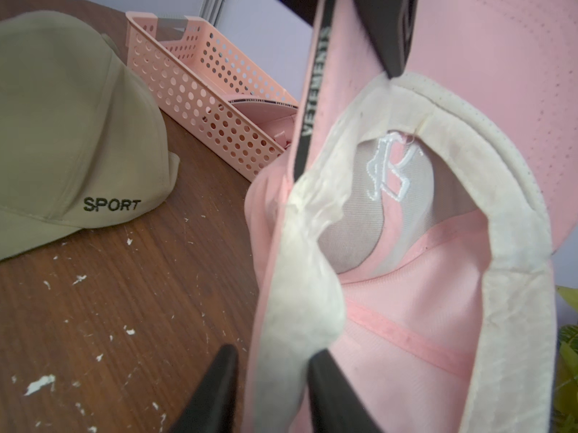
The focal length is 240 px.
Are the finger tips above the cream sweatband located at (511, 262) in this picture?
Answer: no
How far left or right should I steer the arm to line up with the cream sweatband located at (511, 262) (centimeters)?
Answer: 14.2 centimeters right
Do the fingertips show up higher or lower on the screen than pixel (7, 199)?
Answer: lower
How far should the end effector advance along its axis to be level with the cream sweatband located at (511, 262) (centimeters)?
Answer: 5.2 centimeters
